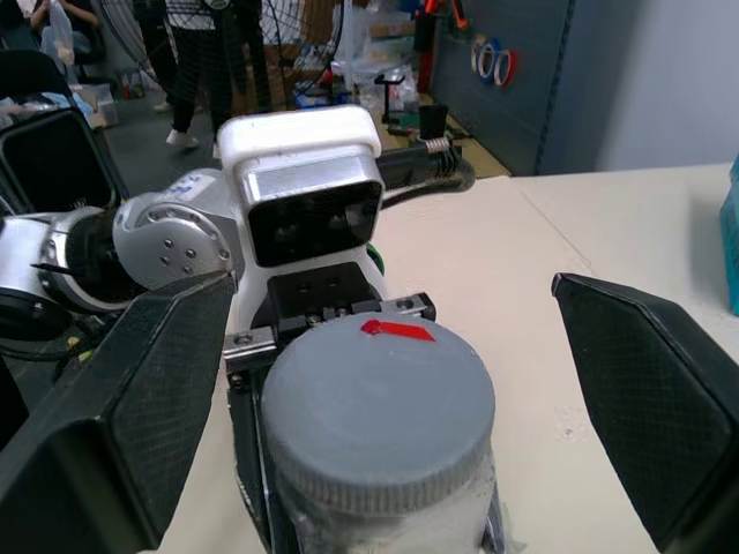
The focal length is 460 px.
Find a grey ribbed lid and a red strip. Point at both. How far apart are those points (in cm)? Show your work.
Grey ribbed lid: at (378, 420), depth ≈ 7.6 cm
Red strip: at (373, 328), depth ≈ 9.9 cm
Offset across the image ≈ 1.3 cm
Depth offset = 9.9 − 7.6 = 2.3 cm
Total distance = √(offset across the image² + depth offset²) = √(1.3² + 2.3²) = 2.6 cm
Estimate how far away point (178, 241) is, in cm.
21.8
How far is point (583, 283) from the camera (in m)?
0.091
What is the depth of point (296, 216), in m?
0.128
